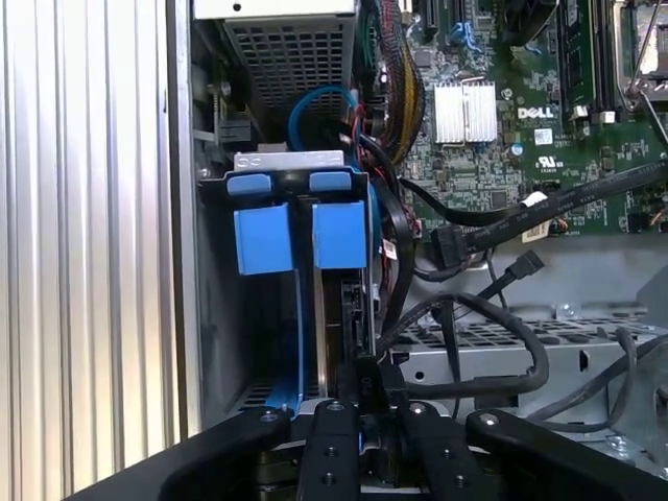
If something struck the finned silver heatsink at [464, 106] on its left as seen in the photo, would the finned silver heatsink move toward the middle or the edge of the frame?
the edge
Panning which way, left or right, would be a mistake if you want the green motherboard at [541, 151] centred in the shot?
left
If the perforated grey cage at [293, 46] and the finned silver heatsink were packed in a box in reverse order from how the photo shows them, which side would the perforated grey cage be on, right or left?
right
